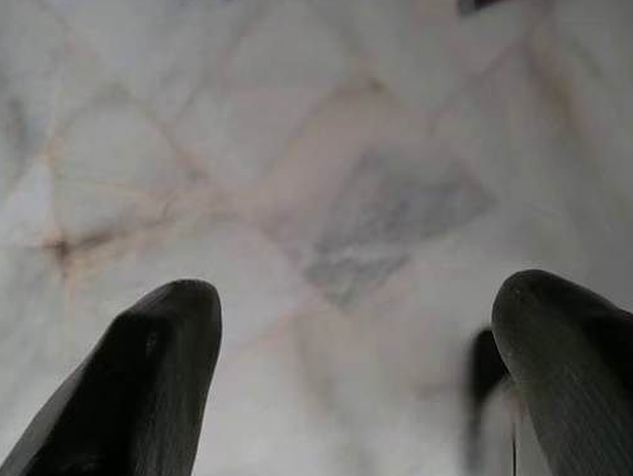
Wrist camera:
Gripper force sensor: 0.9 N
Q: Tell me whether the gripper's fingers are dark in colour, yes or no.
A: Yes, the gripper's fingers are dark.
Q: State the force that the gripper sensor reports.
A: 0.9 N
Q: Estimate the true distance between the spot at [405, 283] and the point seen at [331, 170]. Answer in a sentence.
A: The actual distance between the spot at [405, 283] and the point seen at [331, 170] is close to 0.179 m.
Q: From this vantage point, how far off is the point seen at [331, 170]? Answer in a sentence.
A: In this image, the depth of the point seen at [331, 170] is roughly 0.701 m.
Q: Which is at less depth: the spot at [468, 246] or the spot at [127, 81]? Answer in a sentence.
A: In the comparison between the spot at [468, 246] and the spot at [127, 81], the closer to the camera is the spot at [468, 246].
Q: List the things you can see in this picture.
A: Two dark gripper fingers, a marbled stone-like surface, a blurry dark and pale object near the right finger, and a bit of a dark object at the top edge.
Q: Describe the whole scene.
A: The camera looks onto a pale marbled surface with grey patches and brownish veins. Two dark, rounded gripper fingers reach in from the lower left and lower right. A blurry object with dark and pale parts is partly hidden by the right finger, and a small part of something dark shows at the top edge.
